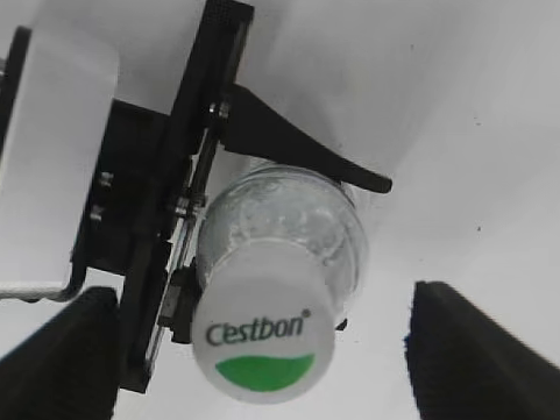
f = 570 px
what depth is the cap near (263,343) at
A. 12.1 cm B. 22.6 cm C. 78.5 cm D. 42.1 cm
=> A
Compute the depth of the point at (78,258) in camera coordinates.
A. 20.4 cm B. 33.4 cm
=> A
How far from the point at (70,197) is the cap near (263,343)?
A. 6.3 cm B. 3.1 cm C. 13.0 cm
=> A
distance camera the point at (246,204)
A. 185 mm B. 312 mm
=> A
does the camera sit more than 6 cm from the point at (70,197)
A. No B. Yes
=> B
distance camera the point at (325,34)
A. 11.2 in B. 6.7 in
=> A
